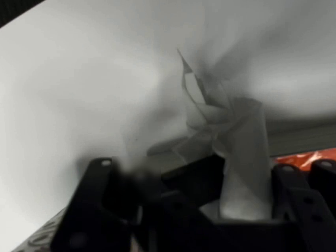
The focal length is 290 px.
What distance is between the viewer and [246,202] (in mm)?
128

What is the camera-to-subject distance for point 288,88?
0.201 meters

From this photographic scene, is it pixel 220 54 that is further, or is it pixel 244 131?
pixel 220 54

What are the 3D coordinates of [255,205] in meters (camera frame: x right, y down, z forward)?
(0.038, 0.034, 0.127)

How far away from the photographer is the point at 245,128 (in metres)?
0.138

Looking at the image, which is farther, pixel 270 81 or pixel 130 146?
pixel 130 146

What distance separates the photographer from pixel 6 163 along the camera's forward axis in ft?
0.860

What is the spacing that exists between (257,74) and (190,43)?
0.168ft

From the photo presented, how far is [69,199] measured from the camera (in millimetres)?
261

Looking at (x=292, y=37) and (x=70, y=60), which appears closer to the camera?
(x=292, y=37)

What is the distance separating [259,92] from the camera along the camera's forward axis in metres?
0.206

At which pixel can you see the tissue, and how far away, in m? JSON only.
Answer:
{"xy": [245, 170], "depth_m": 0.132}

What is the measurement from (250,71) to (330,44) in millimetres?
51

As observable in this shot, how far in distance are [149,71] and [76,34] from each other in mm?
62

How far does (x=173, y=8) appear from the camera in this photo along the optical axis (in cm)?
19.9

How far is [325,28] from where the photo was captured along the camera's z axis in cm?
18.7

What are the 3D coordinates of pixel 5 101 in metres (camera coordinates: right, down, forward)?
(-0.138, -0.021, 0.244)

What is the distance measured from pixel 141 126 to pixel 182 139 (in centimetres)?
3.4
